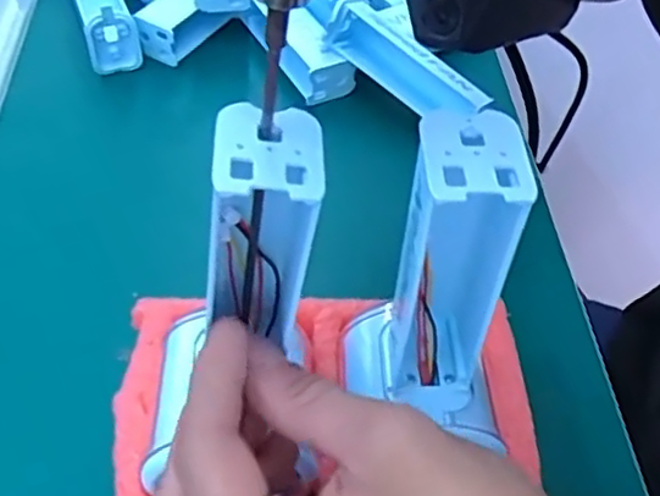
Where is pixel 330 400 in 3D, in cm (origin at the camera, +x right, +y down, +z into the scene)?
(0.0, 4.0, 19.9)

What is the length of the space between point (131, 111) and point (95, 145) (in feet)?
0.110

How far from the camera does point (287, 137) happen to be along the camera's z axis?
0.603 feet

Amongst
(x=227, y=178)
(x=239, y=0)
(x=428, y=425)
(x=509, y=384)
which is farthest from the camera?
(x=239, y=0)

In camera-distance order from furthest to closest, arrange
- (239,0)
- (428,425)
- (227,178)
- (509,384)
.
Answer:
1. (239,0)
2. (509,384)
3. (428,425)
4. (227,178)

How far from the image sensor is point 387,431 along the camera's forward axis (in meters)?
0.188

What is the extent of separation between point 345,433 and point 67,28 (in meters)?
0.395

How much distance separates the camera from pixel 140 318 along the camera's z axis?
291 millimetres

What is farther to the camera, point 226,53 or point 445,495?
point 226,53

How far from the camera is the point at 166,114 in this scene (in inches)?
17.32

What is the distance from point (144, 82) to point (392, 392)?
28.6 cm

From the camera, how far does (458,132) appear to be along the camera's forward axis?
185mm

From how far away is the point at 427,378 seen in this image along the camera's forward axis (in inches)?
9.66

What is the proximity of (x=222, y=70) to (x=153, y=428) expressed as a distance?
27.9 centimetres

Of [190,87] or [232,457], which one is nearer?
[232,457]

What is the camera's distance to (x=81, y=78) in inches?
17.40

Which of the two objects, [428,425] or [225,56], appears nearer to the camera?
[428,425]

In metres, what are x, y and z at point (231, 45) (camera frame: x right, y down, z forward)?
(-0.063, -0.130, 0.484)

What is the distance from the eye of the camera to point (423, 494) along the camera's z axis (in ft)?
0.567

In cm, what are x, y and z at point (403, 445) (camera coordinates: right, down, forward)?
(1.8, 4.9, 18.4)

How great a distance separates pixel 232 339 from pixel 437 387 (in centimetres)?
7.6

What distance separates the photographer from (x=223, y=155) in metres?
0.175

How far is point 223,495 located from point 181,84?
331mm
